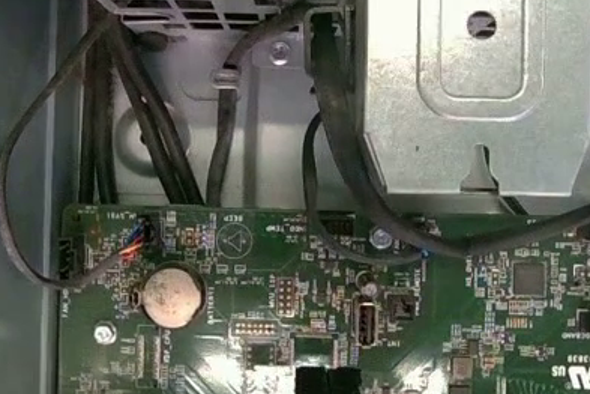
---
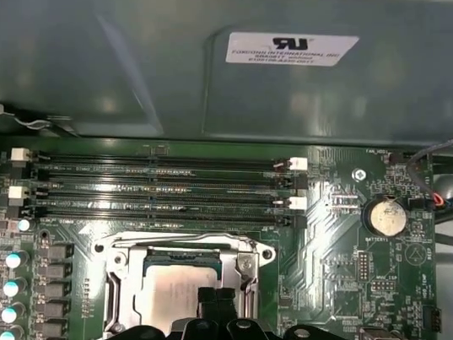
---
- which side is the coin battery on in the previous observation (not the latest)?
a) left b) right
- a
